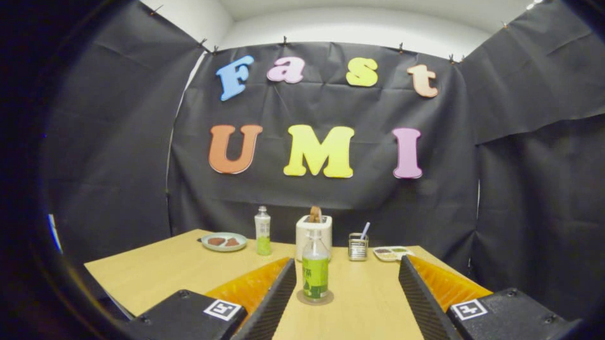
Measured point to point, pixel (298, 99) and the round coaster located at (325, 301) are 41.3 inches apart.
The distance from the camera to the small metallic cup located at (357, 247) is 27.9 inches.
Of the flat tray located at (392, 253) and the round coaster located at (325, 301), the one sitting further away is the flat tray.
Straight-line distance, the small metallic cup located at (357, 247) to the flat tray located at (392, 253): 5.9 inches.
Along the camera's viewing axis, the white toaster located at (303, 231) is 26.8 inches out.
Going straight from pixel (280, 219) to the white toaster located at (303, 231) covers 12.7 inches.
